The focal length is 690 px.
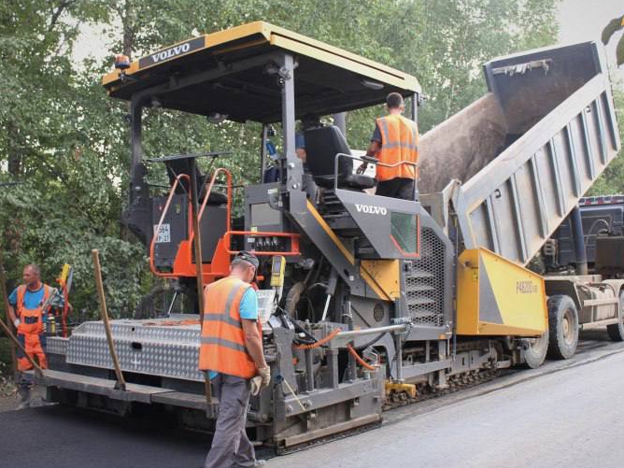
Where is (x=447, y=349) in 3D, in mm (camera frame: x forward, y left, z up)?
(6562, -1294, -1102)

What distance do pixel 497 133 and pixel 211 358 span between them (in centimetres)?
670

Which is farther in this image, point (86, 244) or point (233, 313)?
point (86, 244)

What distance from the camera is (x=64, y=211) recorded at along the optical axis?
8551mm

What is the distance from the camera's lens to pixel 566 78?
9170 millimetres

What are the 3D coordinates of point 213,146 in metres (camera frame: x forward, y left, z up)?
(9.25, 1.33, 1.18)

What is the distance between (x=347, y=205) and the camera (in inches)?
199

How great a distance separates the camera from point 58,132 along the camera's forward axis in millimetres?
8332

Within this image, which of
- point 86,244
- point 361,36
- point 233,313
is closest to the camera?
point 233,313

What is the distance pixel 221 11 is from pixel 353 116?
3521mm

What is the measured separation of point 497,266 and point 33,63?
20.8 feet

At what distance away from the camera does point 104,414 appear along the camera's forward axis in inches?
228

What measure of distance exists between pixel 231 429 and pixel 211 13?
6859 mm

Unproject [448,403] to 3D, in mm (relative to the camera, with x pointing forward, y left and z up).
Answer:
(6229, -1235, -1525)

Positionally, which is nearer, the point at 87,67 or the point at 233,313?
the point at 233,313

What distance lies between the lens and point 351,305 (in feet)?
17.9

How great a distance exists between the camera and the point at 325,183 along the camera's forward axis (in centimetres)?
533

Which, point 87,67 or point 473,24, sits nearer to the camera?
point 87,67

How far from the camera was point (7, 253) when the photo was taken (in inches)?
330

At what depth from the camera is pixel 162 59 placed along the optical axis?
526 centimetres

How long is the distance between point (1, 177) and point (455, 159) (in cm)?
552

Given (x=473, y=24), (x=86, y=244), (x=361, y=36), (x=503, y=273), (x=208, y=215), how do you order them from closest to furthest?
(x=208, y=215) < (x=503, y=273) < (x=86, y=244) < (x=361, y=36) < (x=473, y=24)

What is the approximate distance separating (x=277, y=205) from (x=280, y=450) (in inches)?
66.1
